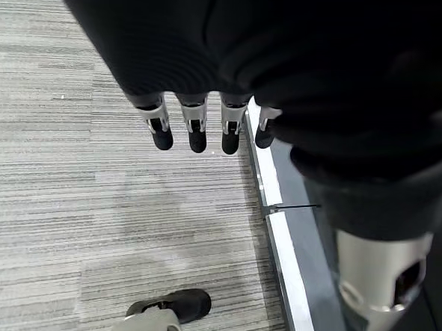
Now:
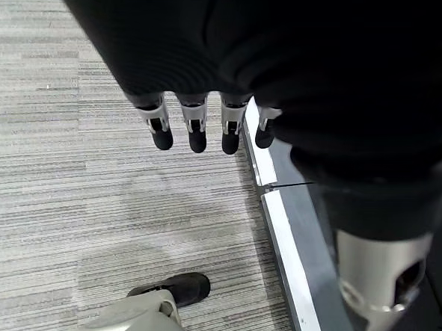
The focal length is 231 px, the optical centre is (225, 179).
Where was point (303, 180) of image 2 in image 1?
[307, 201]
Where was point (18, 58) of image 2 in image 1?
[35, 67]
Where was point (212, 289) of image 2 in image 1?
[213, 307]
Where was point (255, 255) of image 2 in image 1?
[257, 274]
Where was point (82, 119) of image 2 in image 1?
[94, 130]
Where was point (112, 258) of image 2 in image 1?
[115, 271]
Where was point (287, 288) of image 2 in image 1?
[289, 311]
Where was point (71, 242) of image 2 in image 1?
[76, 252]
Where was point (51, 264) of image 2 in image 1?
[56, 274]
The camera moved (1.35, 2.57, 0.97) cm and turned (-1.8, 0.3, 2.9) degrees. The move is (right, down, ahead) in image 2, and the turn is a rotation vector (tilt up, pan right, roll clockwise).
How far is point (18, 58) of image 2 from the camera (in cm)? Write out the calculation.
In image 1: (35, 67)
Lens distortion: small
With the camera's turn undone = (35, 67) rotated by (1.8, -0.3, -2.9) degrees = (24, 67)
Disparity in y = 67 - 58 = 9 px, too small to triangulate
Estimated depth ≈ 66.6 cm
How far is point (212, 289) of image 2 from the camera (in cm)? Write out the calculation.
In image 1: (213, 307)
Lens distortion: small
With the camera's turn undone = (213, 307) rotated by (1.8, -0.3, -2.9) degrees = (218, 298)
Disparity in y = 298 - 289 = 9 px, too small to triangulate
Estimated depth ≈ 55.5 cm
